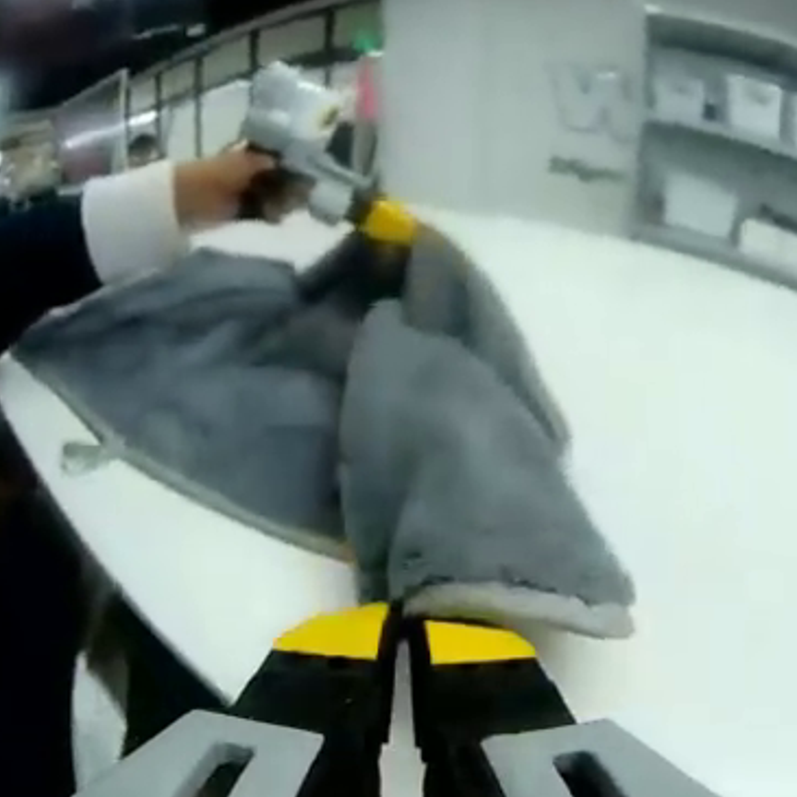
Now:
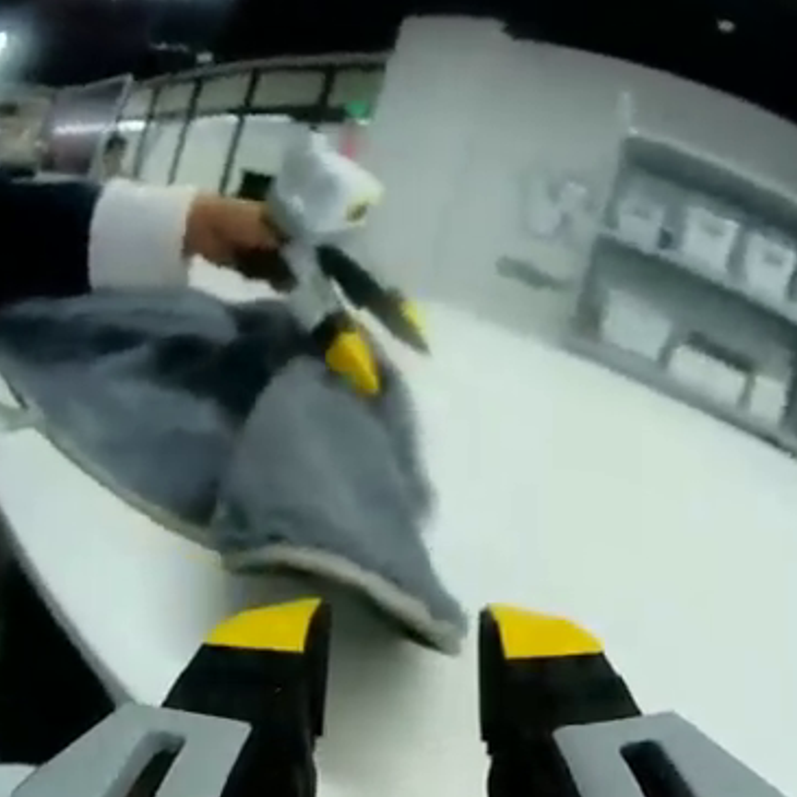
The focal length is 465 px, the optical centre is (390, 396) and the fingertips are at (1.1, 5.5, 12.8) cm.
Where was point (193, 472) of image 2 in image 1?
[305, 471]
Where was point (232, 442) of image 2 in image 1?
[336, 422]
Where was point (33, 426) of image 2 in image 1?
[118, 459]
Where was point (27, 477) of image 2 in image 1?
[122, 519]
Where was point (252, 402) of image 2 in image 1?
[344, 369]
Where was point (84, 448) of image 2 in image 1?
[180, 471]
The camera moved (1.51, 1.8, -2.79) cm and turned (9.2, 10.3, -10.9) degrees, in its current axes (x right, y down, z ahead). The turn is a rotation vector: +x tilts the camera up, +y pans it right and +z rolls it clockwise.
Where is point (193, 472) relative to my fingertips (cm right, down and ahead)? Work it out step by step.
Same point in image 1: (305, 471)
Lens distortion: too large to triangulate
Depth ~ 24.3 cm
Right of the camera ~ -11.1 cm
Down from the camera ~ 4.3 cm
Offset = (right, down, depth) - fingertips = (-11.1, 4.3, 24.3) - (1.1, 5.5, 12.8) = (-12.2, -1.2, 11.5) cm
Between the fingers? no
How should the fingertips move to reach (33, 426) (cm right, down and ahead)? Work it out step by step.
Same point in image 1: (118, 459)
Lens distortion: too large to triangulate
Depth ~ 22.8 cm
Right of the camera ~ -22.4 cm
Down from the camera ~ 1.9 cm
Offset = (right, down, depth) - fingertips = (-22.4, 1.9, 22.8) - (1.1, 5.5, 12.8) = (-23.5, -3.6, 10.0) cm
Between the fingers? no
